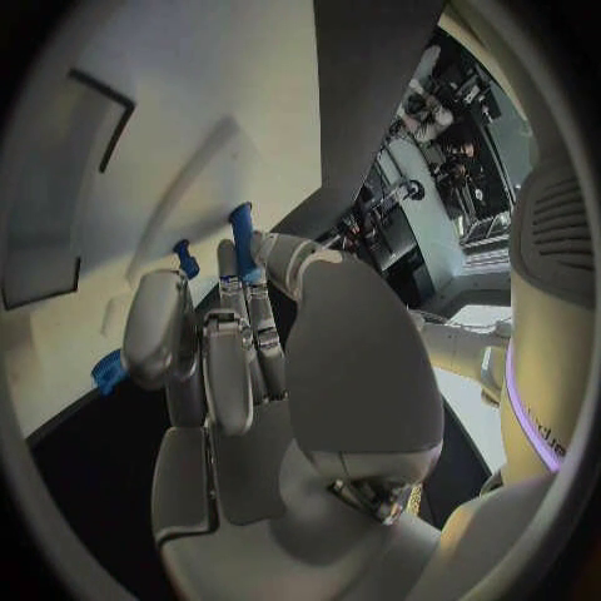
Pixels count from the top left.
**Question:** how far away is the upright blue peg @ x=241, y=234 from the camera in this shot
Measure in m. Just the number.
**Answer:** 0.123

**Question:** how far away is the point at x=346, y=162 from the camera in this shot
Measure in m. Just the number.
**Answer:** 0.193

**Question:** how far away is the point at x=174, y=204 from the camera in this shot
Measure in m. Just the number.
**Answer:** 0.071

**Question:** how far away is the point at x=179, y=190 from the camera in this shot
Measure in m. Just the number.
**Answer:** 0.068

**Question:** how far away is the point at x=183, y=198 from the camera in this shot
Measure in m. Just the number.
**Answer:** 0.073

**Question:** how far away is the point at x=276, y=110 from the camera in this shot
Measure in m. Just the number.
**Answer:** 0.070

